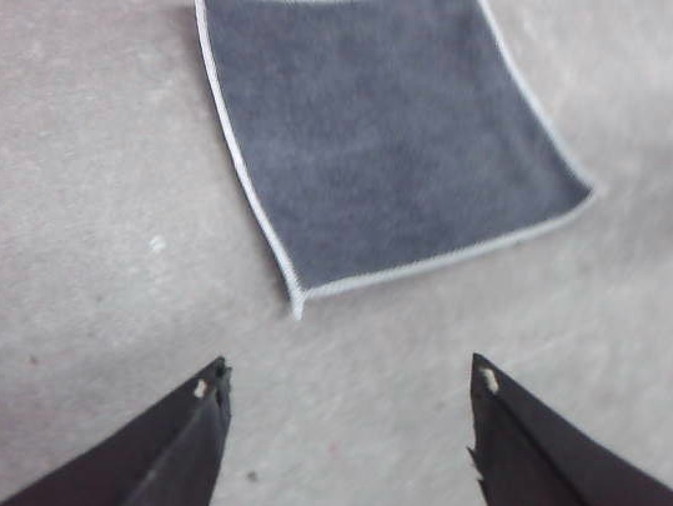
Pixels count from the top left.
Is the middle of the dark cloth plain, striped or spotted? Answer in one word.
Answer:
Plain
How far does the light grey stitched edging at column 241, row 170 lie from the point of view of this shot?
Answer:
Somewhere near 36.1 centimeters.
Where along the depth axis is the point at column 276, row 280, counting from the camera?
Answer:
Estimated at 33.6 centimeters.
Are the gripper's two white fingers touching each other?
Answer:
The gripper's fingers are black, not white, and they are apart.
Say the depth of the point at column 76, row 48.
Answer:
37.4 centimeters or so.
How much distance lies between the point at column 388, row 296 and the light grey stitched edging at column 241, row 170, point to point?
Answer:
~12.3 centimeters
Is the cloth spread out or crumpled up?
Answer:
The cloth is spread out on the surface.
